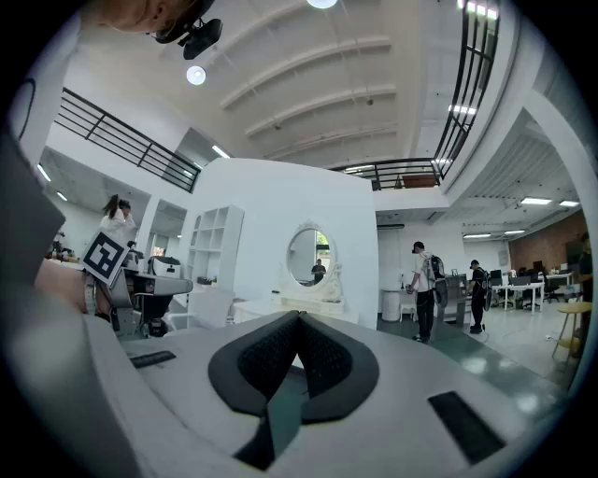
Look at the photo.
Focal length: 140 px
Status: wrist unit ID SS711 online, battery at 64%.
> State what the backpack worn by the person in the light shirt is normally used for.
A backpack is normally used for carrying belongings on the back.
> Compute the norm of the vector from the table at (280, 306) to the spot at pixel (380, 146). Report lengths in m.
About 6.55m.
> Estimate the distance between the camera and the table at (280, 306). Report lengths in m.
About 1.19m.
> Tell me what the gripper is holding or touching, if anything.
The gripper isn't holding anything; its fingertips are together with no object visible between them.
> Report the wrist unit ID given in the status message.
The wrist unit ID is SS711.
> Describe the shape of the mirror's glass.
The mirror's glass is oval.
